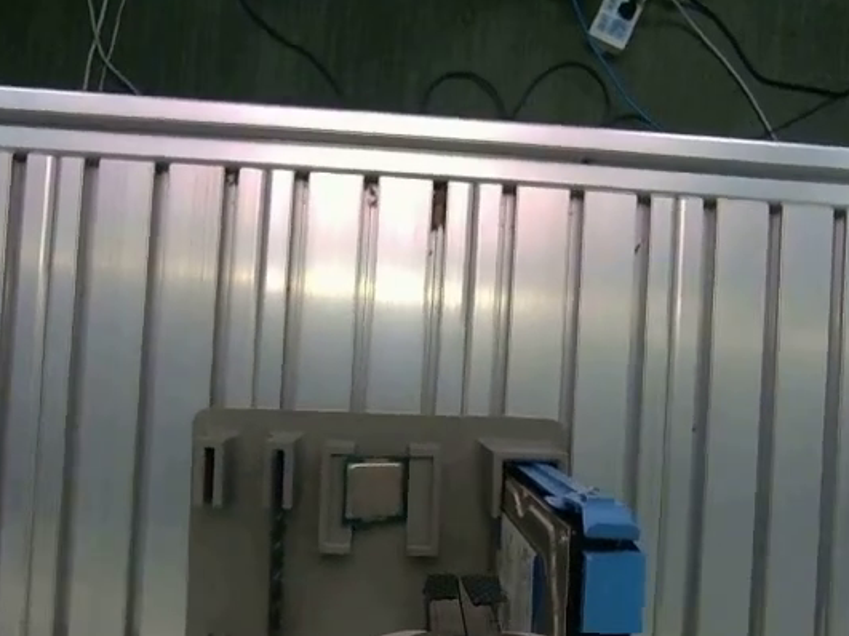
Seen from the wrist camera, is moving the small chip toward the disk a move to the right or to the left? Right.
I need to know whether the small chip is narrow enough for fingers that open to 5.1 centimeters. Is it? Yes.
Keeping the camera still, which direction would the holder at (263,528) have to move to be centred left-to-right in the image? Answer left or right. Right.
